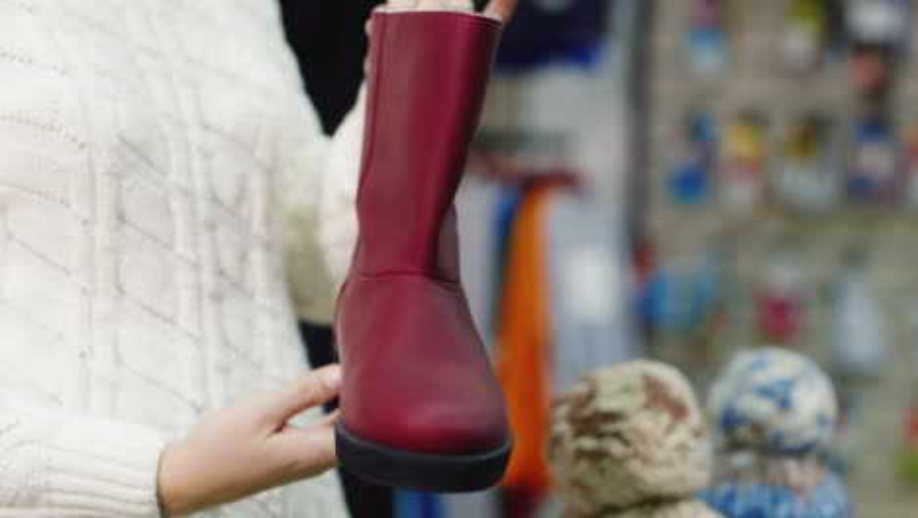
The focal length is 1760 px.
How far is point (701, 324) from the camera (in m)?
3.810
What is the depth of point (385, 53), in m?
1.145
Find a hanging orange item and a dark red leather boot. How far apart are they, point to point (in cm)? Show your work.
Hanging orange item: pixel (524, 342), depth ≈ 330.7 cm
Dark red leather boot: pixel (418, 267), depth ≈ 112.5 cm
Offset across the image ≈ 21.2 cm
Depth offset = 330.7 - 112.5 = 218.2 cm
Total distance = √(offset across the image² + depth offset²) = √(21.2² + 218.2²) = 219.2 cm
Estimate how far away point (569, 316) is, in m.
3.320
